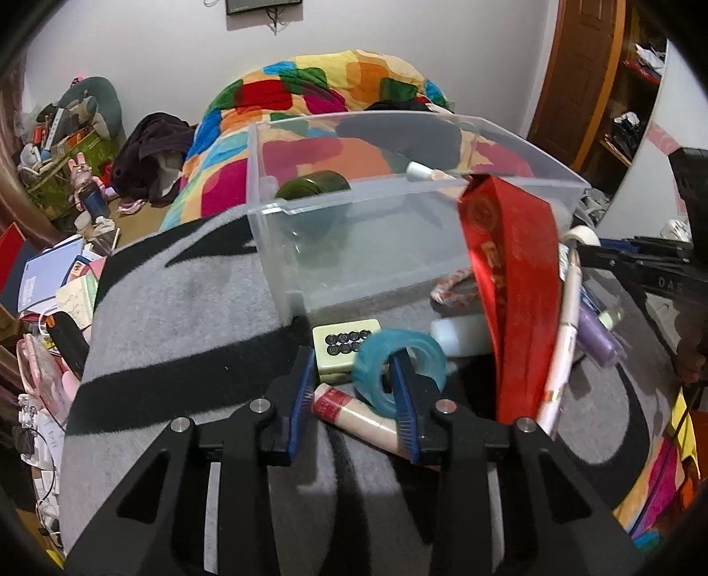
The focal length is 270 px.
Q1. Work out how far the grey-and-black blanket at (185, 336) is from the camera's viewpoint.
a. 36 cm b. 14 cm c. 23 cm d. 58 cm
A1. b

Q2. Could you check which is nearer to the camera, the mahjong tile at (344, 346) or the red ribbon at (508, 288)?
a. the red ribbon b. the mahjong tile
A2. a

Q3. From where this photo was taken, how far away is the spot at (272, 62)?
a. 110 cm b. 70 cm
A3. a

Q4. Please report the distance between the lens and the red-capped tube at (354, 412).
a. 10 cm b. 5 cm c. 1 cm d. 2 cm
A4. a

